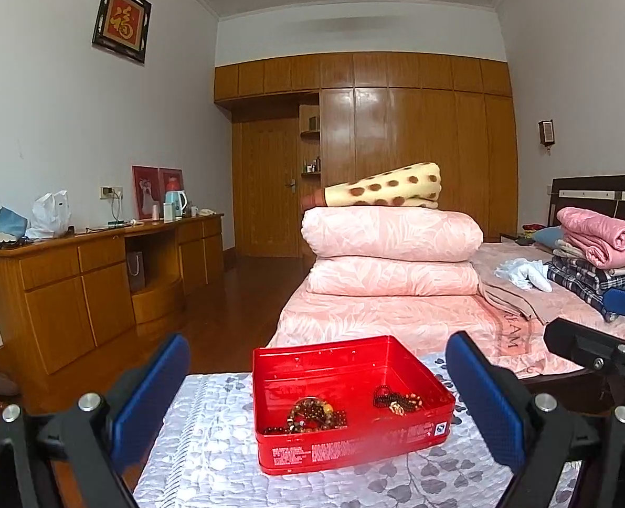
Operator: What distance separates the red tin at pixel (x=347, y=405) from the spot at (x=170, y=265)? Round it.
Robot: Roughly 2.1 m.
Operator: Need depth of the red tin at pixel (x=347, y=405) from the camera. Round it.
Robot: The depth is 0.5 m.
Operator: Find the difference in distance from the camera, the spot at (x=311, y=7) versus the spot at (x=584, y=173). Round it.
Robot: 1.4 m.
